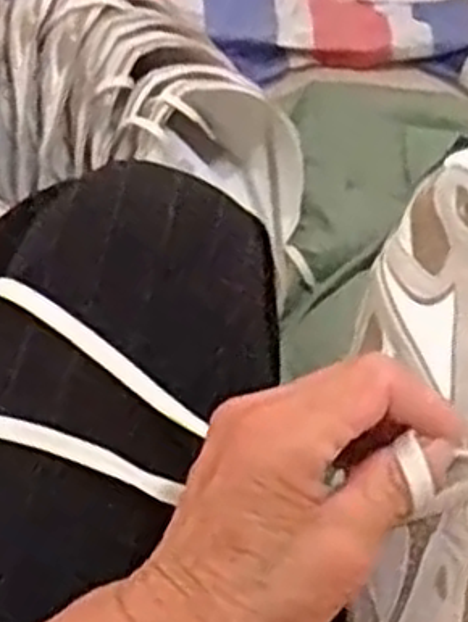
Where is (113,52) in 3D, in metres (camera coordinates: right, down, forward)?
(-0.101, -0.217, 0.884)

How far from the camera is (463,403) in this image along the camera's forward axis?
13.97 inches

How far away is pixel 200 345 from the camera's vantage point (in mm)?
457

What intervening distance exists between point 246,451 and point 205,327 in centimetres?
15.8

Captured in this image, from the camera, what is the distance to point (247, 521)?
29.9 cm

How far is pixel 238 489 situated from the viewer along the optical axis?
303 mm

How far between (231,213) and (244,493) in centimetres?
18.7

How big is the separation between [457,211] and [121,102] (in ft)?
1.757

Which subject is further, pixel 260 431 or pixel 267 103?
pixel 267 103

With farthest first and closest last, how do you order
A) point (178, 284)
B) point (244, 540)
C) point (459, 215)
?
point (178, 284) → point (459, 215) → point (244, 540)

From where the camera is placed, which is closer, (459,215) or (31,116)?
(459,215)

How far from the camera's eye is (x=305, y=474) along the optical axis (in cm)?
30.3

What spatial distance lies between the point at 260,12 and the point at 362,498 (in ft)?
2.847

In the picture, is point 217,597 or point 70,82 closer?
point 217,597

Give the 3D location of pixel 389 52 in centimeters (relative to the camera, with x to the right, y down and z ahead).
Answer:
(15.8, -26.2, 105.6)

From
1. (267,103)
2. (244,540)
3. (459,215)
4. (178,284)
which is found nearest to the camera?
(244,540)

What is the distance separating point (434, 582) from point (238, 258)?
0.176 m

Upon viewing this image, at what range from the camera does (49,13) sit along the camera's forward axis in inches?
36.07

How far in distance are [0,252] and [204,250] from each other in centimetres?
9.0

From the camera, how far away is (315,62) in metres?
1.061

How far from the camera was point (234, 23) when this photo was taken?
1.093 metres

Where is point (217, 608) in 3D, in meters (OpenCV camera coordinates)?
(-0.005, 0.087, 0.299)

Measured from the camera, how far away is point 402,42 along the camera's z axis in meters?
1.059
